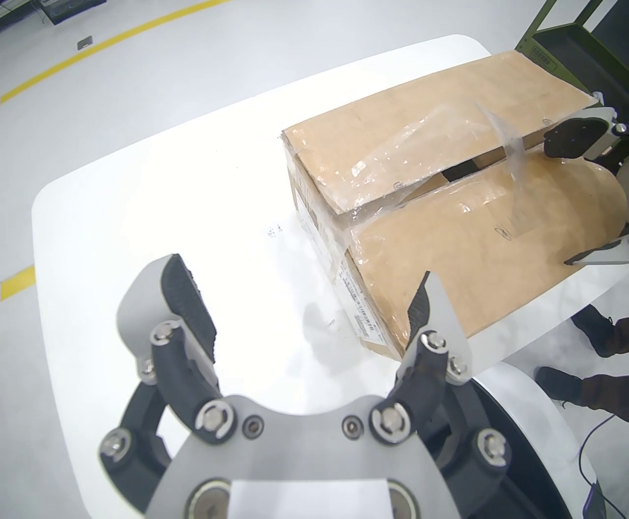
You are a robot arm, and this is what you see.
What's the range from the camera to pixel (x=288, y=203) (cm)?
39.2 centimeters
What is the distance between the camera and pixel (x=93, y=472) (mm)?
295 millimeters
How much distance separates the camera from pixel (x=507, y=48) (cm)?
131.3 centimeters
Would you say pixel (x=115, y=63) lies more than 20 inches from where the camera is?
yes
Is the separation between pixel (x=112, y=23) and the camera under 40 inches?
no
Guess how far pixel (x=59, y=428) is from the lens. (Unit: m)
0.311 meters
